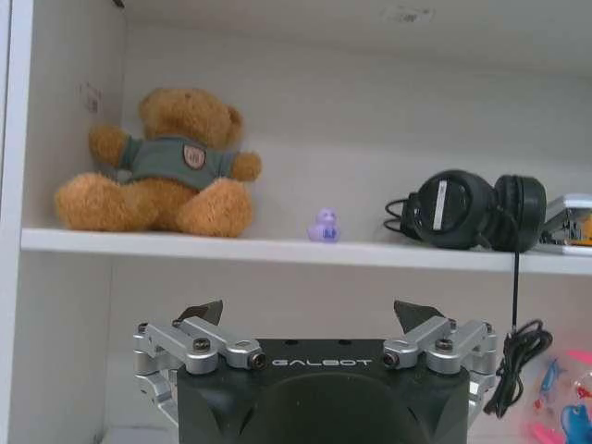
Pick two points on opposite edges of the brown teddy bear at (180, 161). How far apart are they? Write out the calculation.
Real span: about 21.5 cm
Edge pixels: (96, 157), (260, 165)
Span in the image = sqrt((260 - 96)^2 + (165 - 157)^2) = 164 px
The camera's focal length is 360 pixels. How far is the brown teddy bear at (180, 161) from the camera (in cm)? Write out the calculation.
Depth = focal length * real span / span in the image = 360 * 21.5 / 164 = 47.2 cm
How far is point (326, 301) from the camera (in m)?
0.61
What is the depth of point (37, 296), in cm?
36.9
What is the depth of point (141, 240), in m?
0.35
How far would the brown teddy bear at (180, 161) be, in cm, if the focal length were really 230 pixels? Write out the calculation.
Depth = focal length * real span / span in the image = 230 * 21.5 / 164 = 30.2 cm
